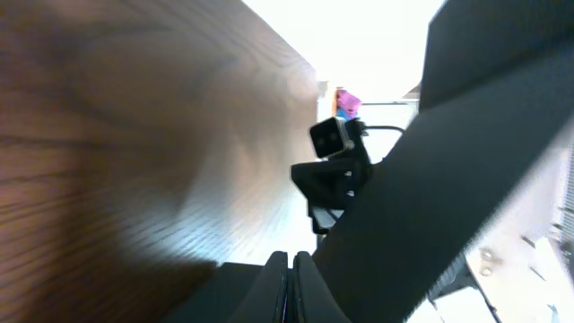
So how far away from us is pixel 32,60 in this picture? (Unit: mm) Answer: 123 mm
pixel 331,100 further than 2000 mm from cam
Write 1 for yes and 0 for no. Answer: 0
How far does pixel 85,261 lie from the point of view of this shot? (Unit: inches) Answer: 6 in
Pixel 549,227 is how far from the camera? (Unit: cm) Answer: 274 cm
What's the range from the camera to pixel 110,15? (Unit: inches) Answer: 6 in
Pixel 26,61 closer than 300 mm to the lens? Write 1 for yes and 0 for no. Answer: 1
